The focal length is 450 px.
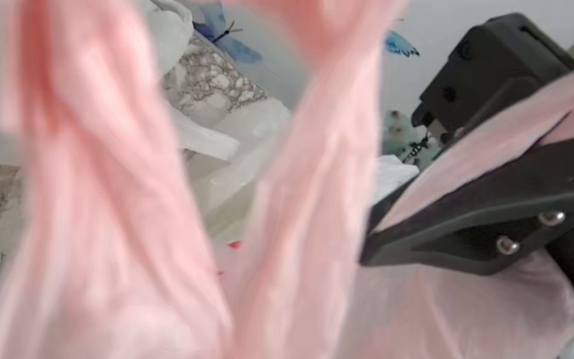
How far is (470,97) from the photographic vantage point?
19.6 centimetres

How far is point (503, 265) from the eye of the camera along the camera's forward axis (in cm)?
16.9

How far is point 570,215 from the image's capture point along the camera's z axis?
0.155 metres

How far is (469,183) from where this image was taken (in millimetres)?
156

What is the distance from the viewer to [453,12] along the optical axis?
2.165 ft

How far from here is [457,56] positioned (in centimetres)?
19.6

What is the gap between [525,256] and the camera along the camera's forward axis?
0.176m

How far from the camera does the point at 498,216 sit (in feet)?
0.503

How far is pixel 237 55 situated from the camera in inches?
29.85
